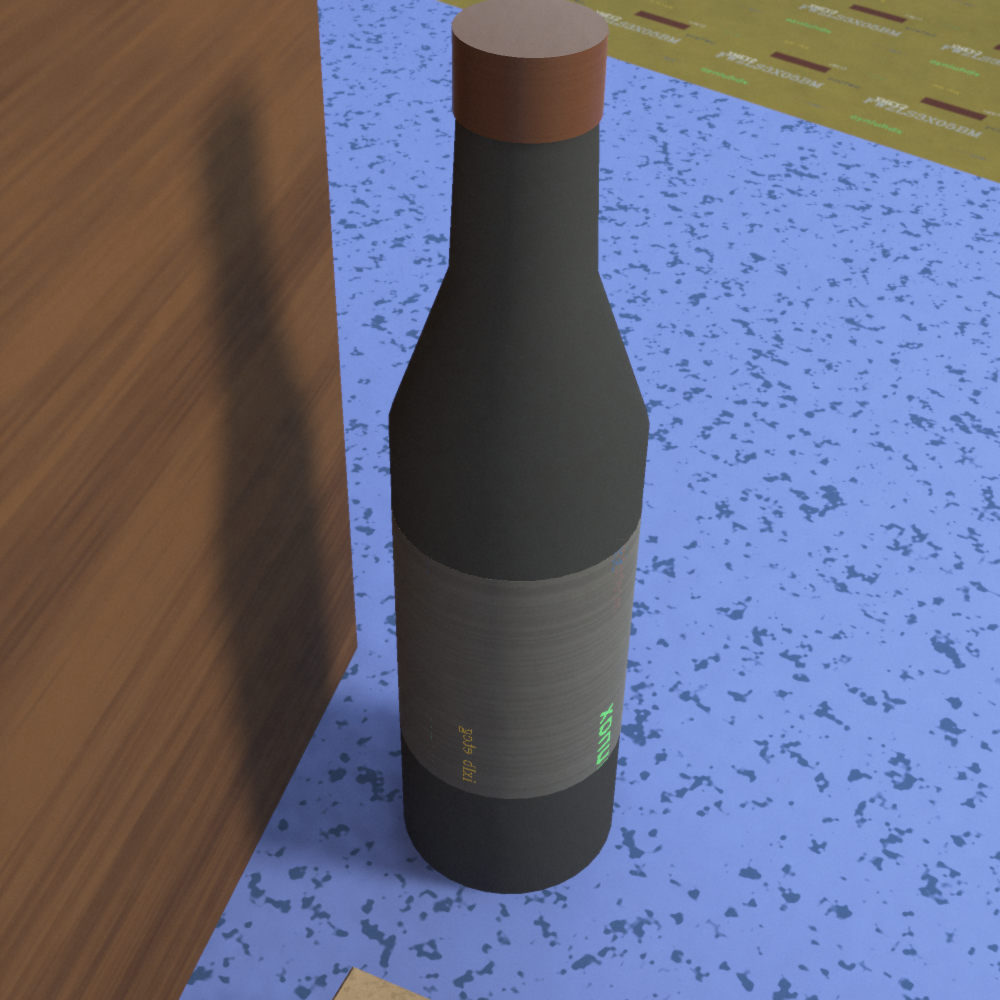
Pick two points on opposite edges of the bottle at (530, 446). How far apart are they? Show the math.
Actual size ≈ 5.8 cm
Edges: (389, 434), (646, 457)
Size in the image = √((646 - 389)² + (457 - 434)²) = 258 px
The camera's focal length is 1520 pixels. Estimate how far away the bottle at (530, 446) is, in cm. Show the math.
Depth = focal length × actual size / size in the image = 1520 × 5.8 / 258 = 34.2 cm
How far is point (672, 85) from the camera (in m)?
0.819
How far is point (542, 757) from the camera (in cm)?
38.0
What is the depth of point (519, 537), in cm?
33.3
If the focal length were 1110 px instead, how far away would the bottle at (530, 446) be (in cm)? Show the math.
Depth = focal length × actual size / size in the image = 1110 × 5.8 / 258 = 25.0 cm
